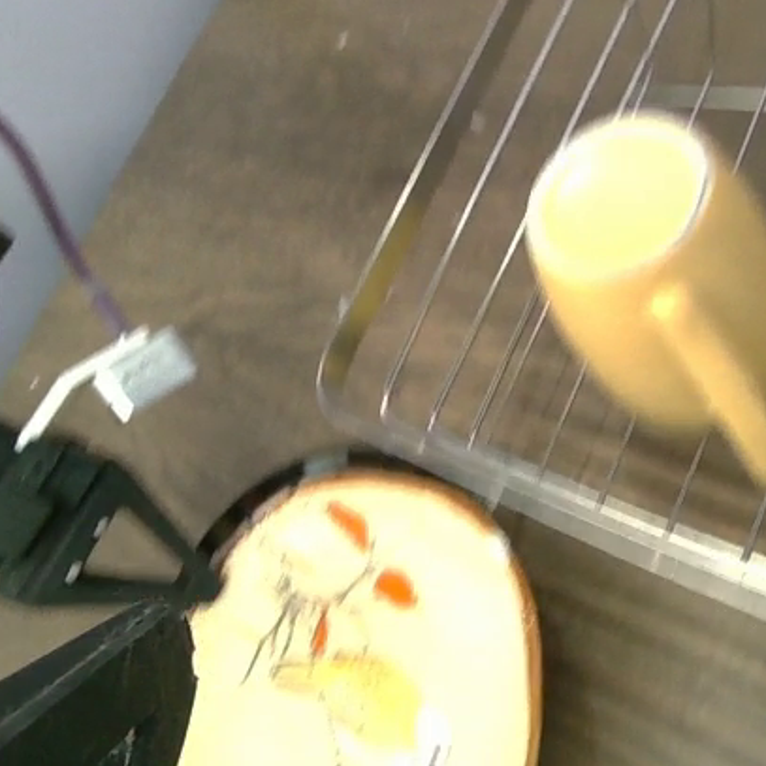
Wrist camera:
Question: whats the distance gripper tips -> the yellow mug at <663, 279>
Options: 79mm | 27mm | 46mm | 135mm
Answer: 135mm

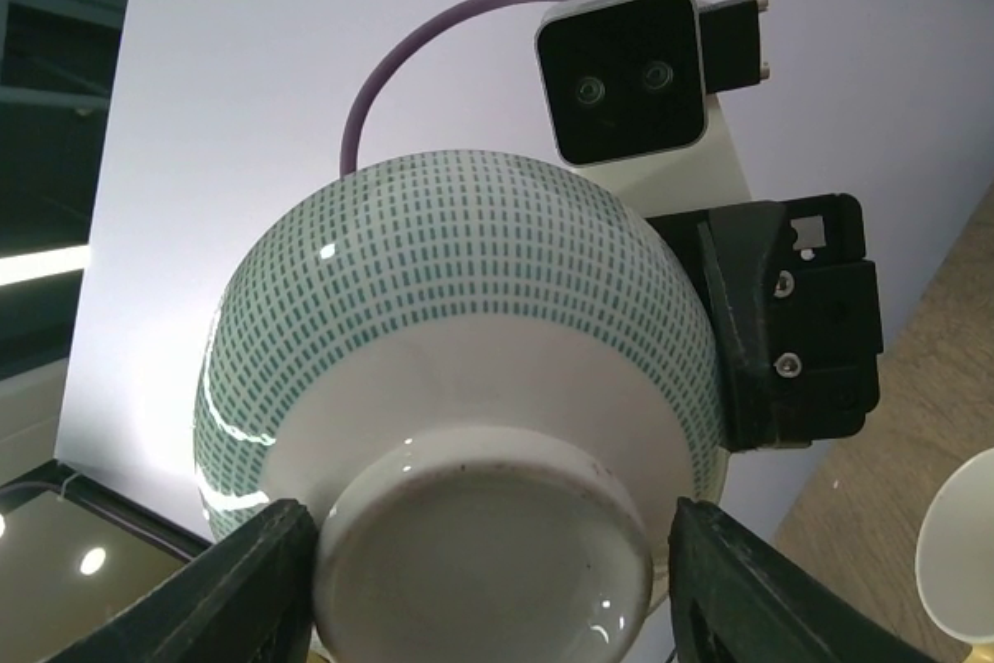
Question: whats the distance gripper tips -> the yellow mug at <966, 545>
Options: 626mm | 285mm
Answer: 285mm

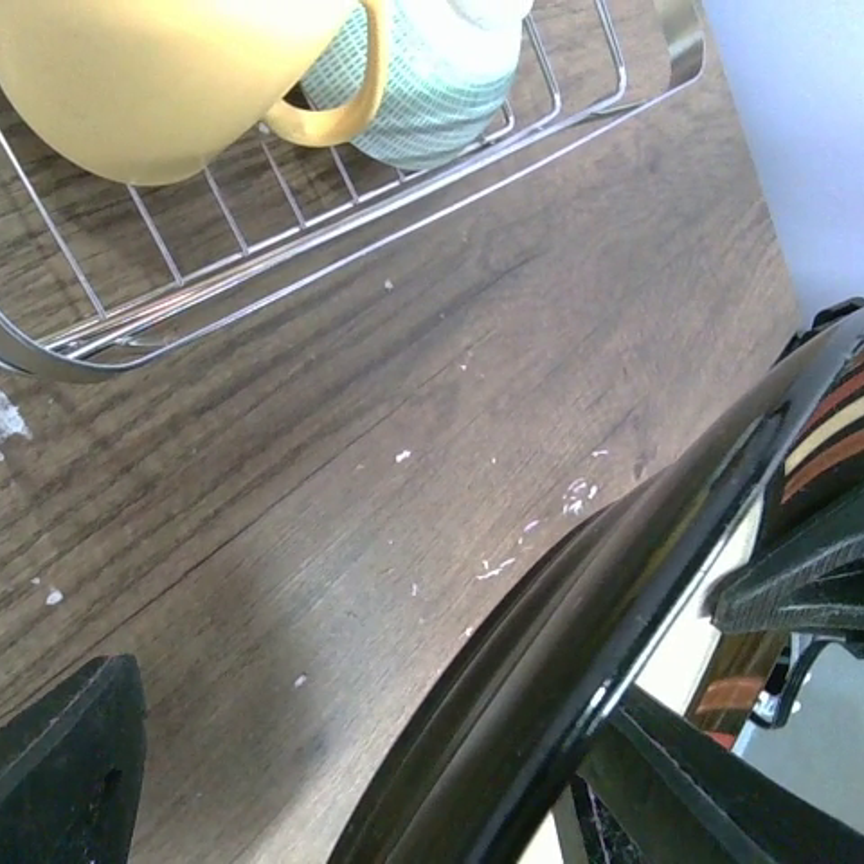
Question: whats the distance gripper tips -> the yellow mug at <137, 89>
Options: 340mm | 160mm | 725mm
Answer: 160mm

